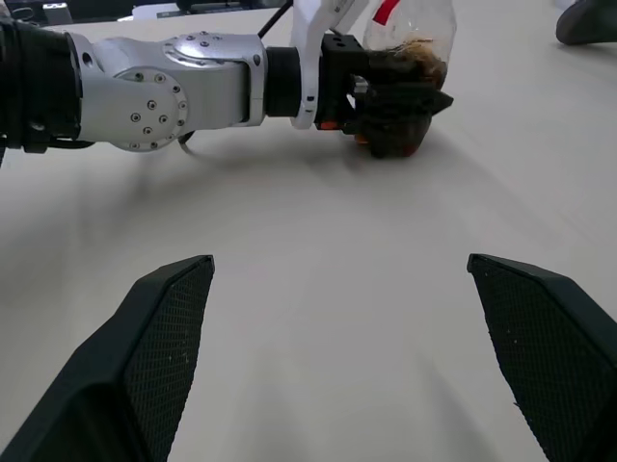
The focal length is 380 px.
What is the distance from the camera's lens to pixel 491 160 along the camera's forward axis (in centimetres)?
33.5

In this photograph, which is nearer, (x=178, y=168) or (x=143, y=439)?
(x=143, y=439)

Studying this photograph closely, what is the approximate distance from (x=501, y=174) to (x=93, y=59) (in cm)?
31.2

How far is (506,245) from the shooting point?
0.867ft

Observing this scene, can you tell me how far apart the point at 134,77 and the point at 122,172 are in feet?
0.322

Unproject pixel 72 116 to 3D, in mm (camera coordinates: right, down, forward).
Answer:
(-136, -67, 219)

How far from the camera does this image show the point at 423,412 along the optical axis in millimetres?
178

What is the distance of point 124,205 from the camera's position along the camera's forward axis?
0.919 feet

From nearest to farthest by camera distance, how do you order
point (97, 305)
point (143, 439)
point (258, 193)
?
point (143, 439)
point (97, 305)
point (258, 193)

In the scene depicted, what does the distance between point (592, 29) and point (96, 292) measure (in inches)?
24.91

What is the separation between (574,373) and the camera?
0.065 meters

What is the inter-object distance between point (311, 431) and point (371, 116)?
21.8 centimetres

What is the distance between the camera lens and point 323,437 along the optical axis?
0.562 ft

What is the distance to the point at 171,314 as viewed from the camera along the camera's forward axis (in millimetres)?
74

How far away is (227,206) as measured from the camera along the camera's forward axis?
11.20 inches

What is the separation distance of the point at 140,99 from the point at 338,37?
145mm

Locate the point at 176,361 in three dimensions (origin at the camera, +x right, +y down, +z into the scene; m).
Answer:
(-0.026, 0.026, 0.076)

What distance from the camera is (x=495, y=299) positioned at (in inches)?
3.61

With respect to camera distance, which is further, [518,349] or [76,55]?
[76,55]

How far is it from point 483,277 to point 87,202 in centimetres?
27.8

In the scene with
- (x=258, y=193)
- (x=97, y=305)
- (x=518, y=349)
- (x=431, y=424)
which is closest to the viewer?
(x=518, y=349)

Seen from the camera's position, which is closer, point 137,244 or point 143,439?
point 143,439

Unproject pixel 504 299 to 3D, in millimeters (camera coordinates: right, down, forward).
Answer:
(46, 16, 87)
